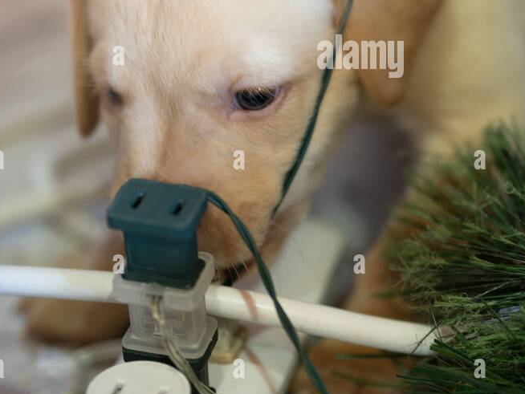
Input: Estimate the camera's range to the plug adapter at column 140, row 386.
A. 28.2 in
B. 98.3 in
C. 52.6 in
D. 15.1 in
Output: D.
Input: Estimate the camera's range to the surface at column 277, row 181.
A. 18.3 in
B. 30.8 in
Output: A.
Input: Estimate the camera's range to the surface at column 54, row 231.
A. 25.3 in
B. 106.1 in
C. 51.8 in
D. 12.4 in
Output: A.
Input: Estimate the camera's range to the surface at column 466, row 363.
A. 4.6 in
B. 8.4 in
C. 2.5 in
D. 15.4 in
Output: D.
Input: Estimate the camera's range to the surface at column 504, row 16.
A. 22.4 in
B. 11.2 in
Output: A.
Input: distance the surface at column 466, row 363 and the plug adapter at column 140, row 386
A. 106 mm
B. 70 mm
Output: A.
